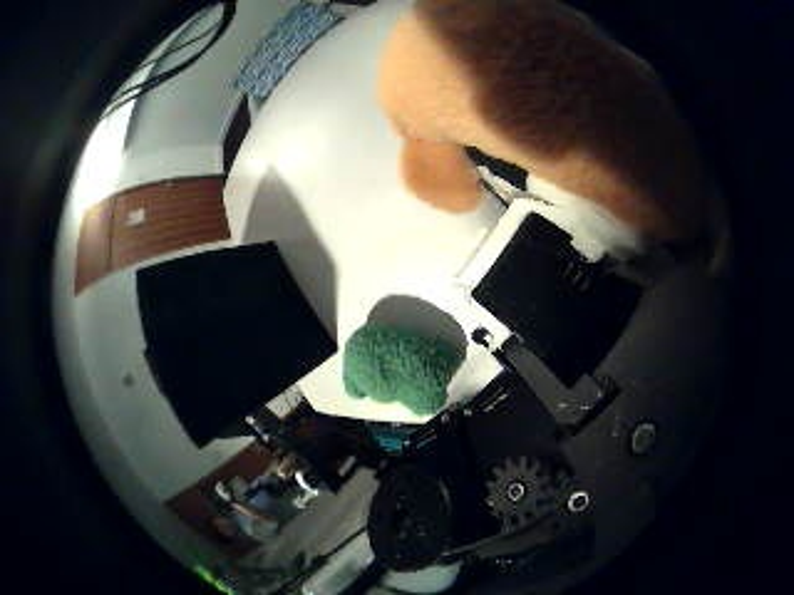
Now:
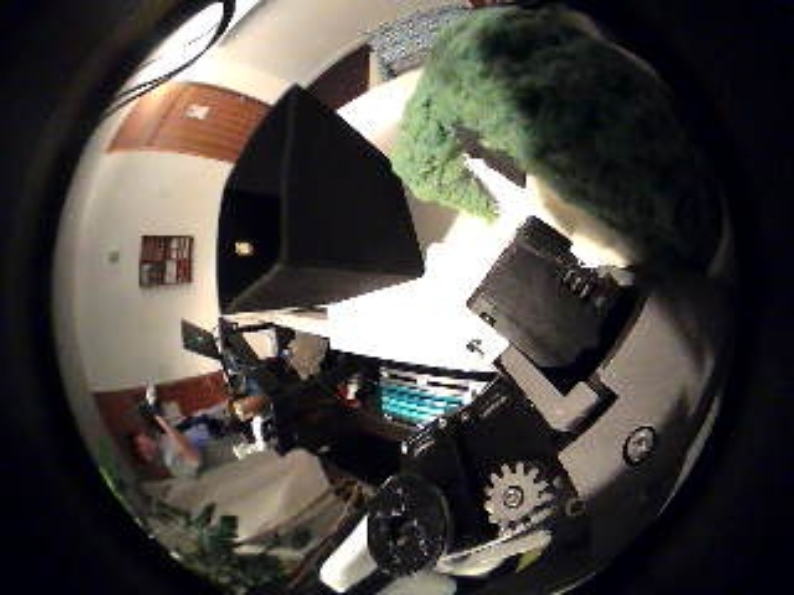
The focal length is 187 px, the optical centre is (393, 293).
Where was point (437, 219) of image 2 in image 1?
[323, 292]
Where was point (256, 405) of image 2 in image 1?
[291, 463]
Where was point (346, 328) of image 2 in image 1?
[315, 397]
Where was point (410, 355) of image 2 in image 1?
[367, 414]
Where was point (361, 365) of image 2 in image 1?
hidden
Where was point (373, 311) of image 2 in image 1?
[323, 382]
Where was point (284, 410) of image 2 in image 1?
[316, 459]
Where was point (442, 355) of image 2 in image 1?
[389, 414]
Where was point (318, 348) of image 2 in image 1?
hidden
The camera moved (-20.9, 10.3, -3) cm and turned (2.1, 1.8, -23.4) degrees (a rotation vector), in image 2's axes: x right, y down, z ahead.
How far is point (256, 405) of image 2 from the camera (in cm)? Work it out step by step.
In image 1: (291, 463)
Lens distortion: too large to triangulate
Depth by eye ≈ 59.1 cm
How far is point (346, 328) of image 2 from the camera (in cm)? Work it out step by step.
In image 1: (315, 397)
Lens distortion: too large to triangulate
Depth by eye ≈ 47.4 cm
